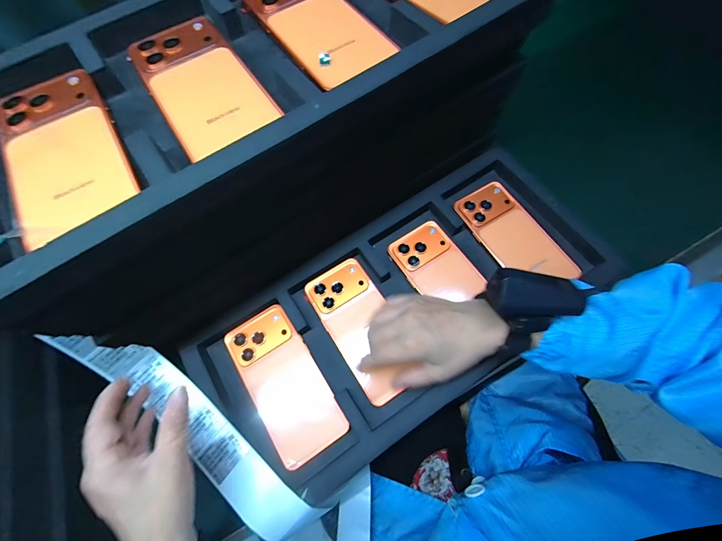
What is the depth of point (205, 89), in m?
0.237
